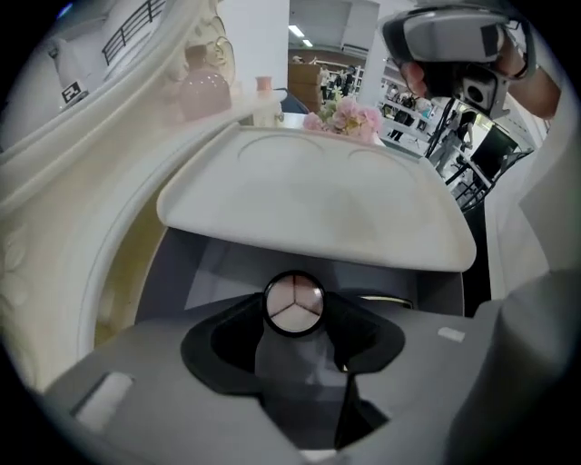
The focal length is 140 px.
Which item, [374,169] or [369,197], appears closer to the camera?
[369,197]

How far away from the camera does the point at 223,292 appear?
0.357 feet

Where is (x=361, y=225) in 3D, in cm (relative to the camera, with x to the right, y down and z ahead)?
(4.0, -0.2, 7.5)

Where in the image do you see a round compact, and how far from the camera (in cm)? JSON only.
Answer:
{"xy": [294, 304], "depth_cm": 9.4}

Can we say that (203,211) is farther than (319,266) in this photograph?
No

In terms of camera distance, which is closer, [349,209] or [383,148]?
[349,209]

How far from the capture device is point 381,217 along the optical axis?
79mm

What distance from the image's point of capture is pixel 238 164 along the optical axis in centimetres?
10.0

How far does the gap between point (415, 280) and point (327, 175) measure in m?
0.145

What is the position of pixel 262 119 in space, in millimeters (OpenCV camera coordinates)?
(-56, -205, 211)

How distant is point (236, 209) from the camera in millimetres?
77

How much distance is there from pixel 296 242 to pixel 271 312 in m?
0.064

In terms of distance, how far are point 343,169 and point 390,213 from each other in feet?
0.168

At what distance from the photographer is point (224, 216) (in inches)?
2.90

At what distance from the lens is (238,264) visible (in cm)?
12.3

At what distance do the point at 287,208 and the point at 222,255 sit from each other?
0.090 metres

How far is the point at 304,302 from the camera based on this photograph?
0.094m

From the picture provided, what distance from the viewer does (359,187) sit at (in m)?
0.093
